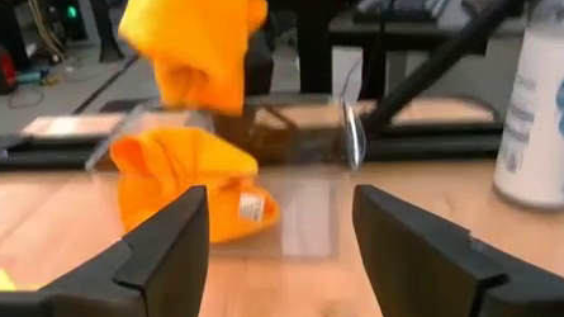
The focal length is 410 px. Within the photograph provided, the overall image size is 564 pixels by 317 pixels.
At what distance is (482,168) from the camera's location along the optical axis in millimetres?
505

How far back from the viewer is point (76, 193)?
49.8 cm

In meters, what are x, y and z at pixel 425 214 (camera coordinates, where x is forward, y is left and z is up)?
(0.089, -0.029, -0.012)

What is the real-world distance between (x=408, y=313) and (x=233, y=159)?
1.062 ft

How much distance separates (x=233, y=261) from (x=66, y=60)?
4.344m

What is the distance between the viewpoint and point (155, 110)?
46.6 centimetres

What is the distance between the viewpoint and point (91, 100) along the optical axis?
3.026m

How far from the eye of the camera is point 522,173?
42.0cm

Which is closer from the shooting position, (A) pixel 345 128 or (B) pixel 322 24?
(A) pixel 345 128

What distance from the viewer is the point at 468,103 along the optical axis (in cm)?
64.4

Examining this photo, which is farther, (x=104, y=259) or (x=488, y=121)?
(x=488, y=121)

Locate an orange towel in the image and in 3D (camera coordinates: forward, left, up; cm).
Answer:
(195, 10), at (25.8, 5.6, 9.6)

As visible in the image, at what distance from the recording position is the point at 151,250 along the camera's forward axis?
6.9cm

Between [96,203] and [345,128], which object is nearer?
[345,128]

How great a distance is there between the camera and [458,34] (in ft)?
1.476

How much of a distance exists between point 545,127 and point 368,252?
0.365 meters

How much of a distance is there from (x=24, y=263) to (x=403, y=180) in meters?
0.420

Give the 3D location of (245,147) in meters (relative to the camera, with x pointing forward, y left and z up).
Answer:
(0.504, 0.046, 0.014)
